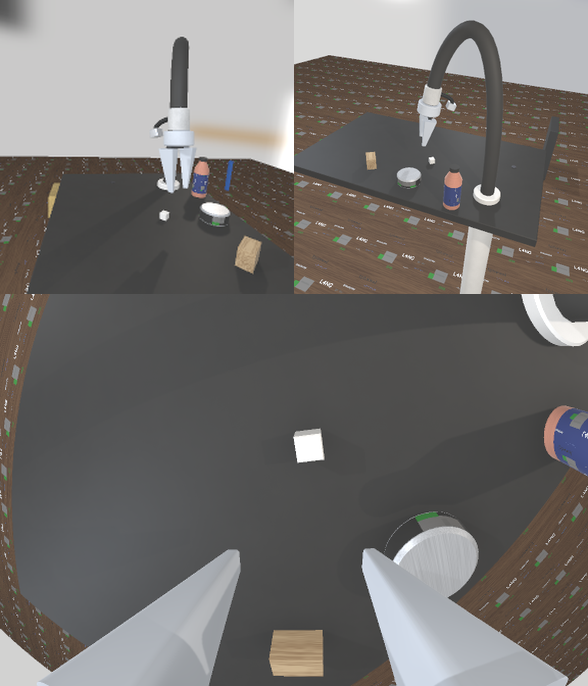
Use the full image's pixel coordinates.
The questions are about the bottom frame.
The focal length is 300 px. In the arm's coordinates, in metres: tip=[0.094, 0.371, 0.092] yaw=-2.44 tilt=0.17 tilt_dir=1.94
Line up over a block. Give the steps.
Block: pixel (308, 445)
Spot straight below the gripper: (307, 487)
Offset right in the image ≈ 0.002 m
Offset up in the image ≈ 0.041 m
Image right, in the arm's axes = (cos(yaw), sin(yaw)) = (cos(-2.44), sin(-2.44)) = (-0.764, -0.645)
Image up, in the arm's axes = (-sin(yaw), cos(yaw)) = (0.645, -0.764)
Move = offset right × image right + offset up × image up = 0.002 × (-0.764, -0.645) + 0.041 × (0.645, -0.764) = (0.025, -0.033) m
New position = tip + move = (0.094, 0.371) + (0.025, -0.033) = (0.119, 0.338) m
Length of the move = √(0.025² + (-0.033)²) = 0.041 m
Lined up to begin with (within 0.02 m)? 0.041 ≥ 0.02, so no
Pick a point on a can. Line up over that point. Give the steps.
Can: pixel (435, 551)
Spot straight below the gripper: (307, 487)
Offset right in the image ≈ 0.106 m
Offset up in the image ≈ -0.040 m
Image right, in the arm's axes = (cos(yaw), sin(yaw)) = (cos(-2.44), sin(-2.44)) = (-0.764, -0.645)
Image up, in the arm's axes = (-sin(yaw), cos(yaw)) = (0.645, -0.764)
Move = offset right × image right + offset up × image up = 0.106 × (-0.764, -0.645) + (-0.040) × (0.645, -0.764) = (-0.107, -0.038) m
New position = tip + move = (0.094, 0.371) + (-0.107, -0.038) = (-0.013, 0.333) m
Length of the move = √((-0.107)² + (-0.038)²) = 0.114 m
Lined up to begin with (within 0.02 m)? 0.114 ≥ 0.02, so no
